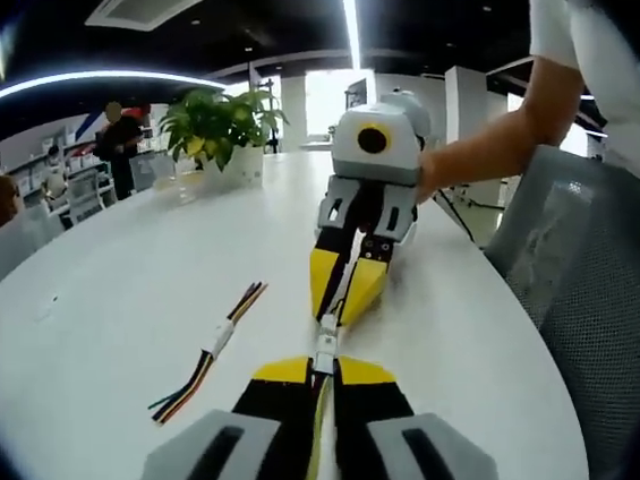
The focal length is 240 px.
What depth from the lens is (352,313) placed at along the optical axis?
0.146 metres

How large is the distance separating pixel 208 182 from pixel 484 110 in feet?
17.228

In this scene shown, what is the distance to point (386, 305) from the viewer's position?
0.643 ft

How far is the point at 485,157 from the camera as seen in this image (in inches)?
9.19

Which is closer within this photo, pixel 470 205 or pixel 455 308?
pixel 455 308

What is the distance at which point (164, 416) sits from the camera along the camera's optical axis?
0.309ft

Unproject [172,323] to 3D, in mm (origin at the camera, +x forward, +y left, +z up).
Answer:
(176, 133, -74)

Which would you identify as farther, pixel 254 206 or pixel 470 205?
pixel 470 205

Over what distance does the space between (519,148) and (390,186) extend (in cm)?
20.3

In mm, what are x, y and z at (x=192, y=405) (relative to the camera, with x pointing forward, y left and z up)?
(108, 82, -104)

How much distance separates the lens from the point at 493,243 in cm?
25.5

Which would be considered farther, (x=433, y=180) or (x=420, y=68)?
(x=420, y=68)

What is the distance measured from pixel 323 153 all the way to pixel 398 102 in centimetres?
140.5

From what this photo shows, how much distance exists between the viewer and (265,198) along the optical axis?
52.7 centimetres

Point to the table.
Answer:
(125, 293)

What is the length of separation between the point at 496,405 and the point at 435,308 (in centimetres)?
10.5

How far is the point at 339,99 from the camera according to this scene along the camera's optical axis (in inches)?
188.60

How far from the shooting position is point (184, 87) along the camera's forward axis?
14.600 ft
